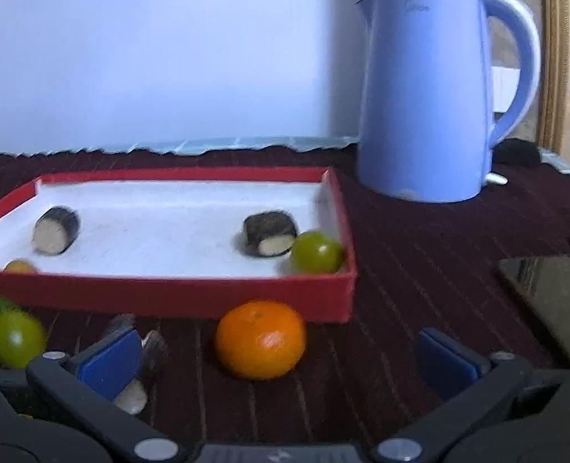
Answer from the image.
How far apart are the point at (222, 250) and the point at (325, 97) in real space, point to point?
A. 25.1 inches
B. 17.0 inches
A
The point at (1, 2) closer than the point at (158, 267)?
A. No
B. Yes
A
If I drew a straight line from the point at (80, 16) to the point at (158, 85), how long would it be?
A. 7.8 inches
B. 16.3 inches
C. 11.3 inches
C
